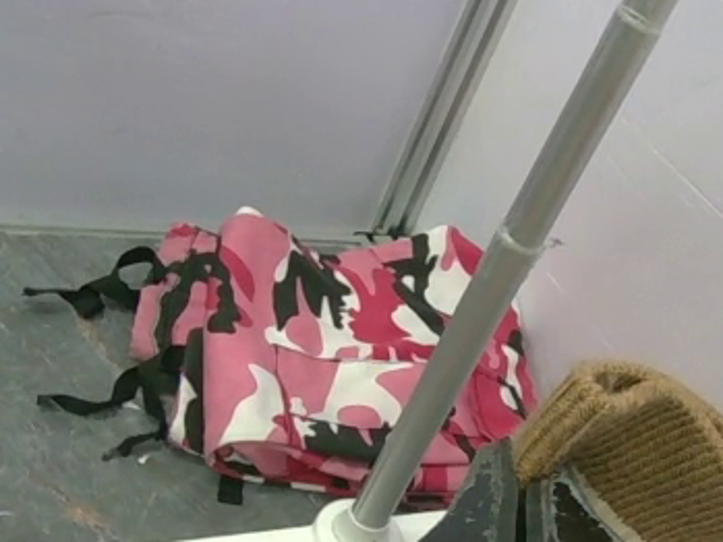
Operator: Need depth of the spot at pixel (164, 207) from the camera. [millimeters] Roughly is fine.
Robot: 867 mm
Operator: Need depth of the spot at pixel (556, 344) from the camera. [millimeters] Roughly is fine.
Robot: 773 mm
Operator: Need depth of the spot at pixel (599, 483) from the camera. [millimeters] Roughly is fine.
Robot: 123 mm
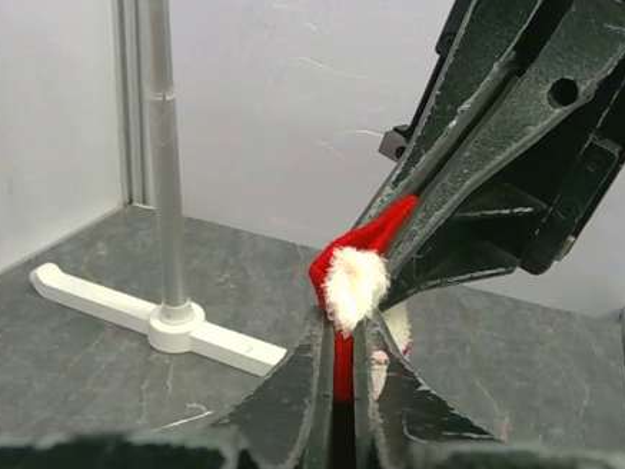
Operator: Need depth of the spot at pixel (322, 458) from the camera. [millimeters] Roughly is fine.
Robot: 65 mm
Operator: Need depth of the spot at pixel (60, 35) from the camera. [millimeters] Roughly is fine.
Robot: 787 mm
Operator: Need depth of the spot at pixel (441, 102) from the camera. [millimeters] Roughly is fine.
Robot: 171 mm
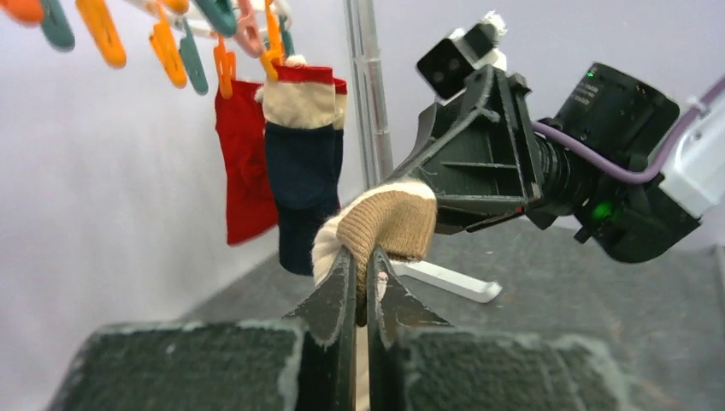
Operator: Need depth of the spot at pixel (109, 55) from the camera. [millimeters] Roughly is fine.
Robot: 273 mm
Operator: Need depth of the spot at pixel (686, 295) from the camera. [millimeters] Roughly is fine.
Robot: 540 mm
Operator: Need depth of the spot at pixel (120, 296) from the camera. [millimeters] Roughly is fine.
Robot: 555 mm
